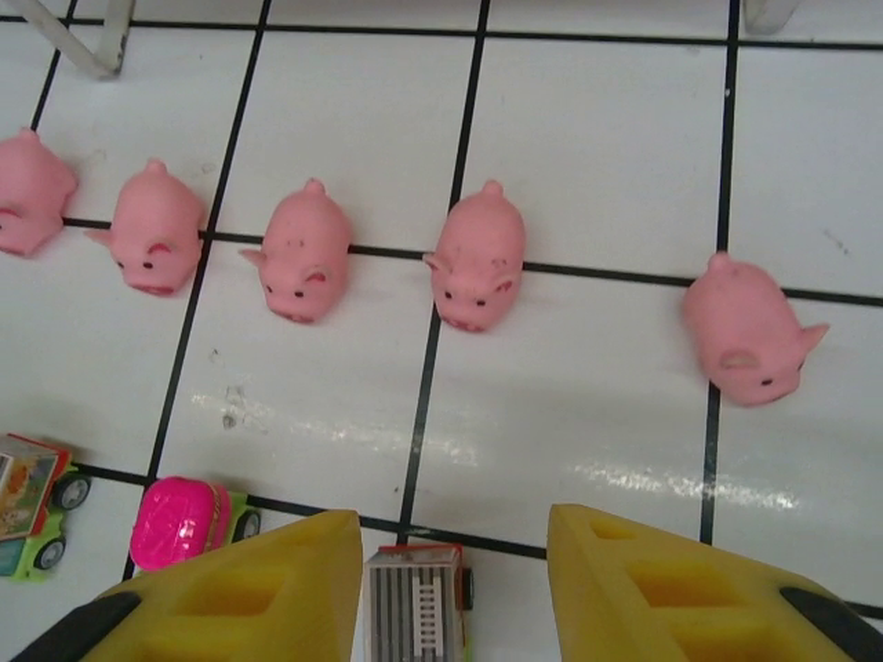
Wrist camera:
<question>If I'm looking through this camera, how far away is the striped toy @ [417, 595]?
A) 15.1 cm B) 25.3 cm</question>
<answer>A</answer>
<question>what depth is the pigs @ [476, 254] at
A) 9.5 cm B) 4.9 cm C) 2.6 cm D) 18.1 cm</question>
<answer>D</answer>
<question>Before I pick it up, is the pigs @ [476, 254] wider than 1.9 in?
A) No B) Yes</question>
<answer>A</answer>
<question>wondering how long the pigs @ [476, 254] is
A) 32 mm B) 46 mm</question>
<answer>B</answer>
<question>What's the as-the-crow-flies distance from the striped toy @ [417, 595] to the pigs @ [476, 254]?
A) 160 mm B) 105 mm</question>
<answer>B</answer>
